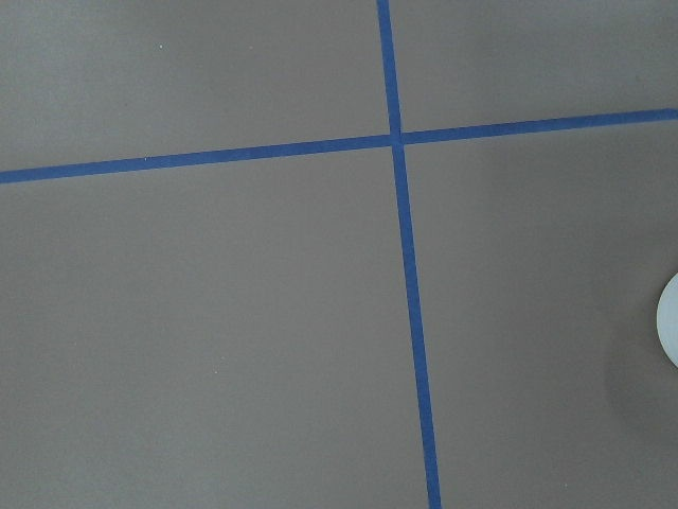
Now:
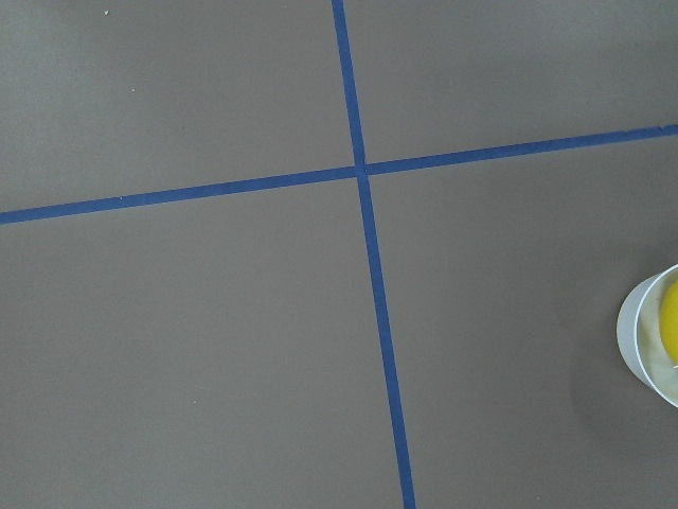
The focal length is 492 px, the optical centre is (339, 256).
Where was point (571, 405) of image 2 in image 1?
[605, 392]
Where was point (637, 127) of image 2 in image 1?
out of view
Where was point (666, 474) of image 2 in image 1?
out of view
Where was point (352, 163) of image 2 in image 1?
[387, 132]
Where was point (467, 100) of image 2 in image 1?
[510, 69]
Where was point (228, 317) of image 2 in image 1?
[252, 287]
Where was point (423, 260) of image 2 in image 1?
[457, 235]
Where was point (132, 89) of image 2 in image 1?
[161, 46]
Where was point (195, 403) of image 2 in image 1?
[216, 374]
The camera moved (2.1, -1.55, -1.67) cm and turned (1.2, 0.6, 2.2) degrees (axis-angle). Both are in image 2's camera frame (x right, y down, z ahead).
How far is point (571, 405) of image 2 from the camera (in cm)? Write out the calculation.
Match in image 1: (605, 392)
Lens distortion: small
Without the rotation = (605, 392) rotated by (-1.2, -0.6, -2.2) degrees = (605, 392)
Shift in x = 605 - 571 = 34 px
Pixels from centre = 605 - 339 = 266 px
Depth = (focal length * move right - pixels from centre * move ahead) / shift = (492 * 2.1 - 266 * (-1.67)) / 34 = (1033.2 - (-444.22)) / 34 = 1477.42 / 34 = 43.5 cm
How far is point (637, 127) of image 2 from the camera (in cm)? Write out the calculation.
Match in image 1: out of view, so can't triangulate
Estimated depth ≈ 44.0 cm
